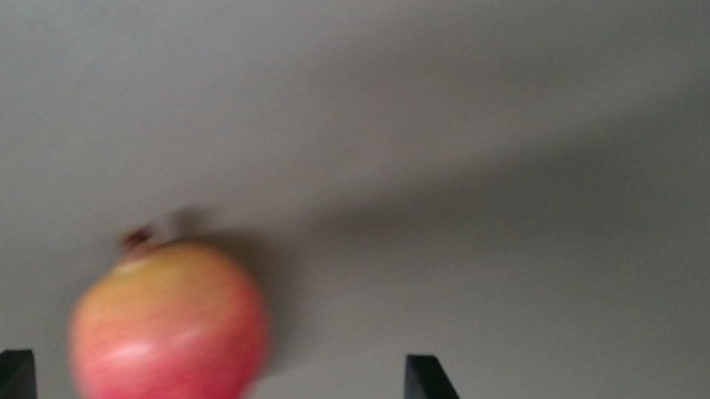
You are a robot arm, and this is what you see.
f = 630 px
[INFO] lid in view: no
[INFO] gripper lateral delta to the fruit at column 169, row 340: 2.3 centimetres to the left
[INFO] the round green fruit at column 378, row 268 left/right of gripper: not in this picture
